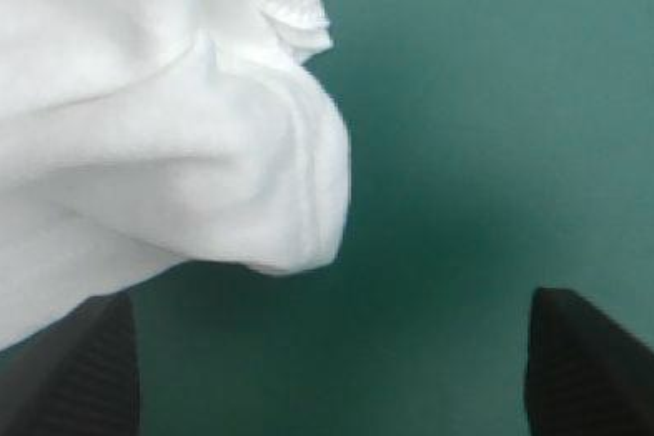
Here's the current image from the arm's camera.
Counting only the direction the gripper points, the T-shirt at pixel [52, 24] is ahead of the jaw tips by 35 millimetres.
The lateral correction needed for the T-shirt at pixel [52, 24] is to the left.
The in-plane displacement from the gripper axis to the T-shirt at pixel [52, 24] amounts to 46 millimetres left and 41 millimetres up.
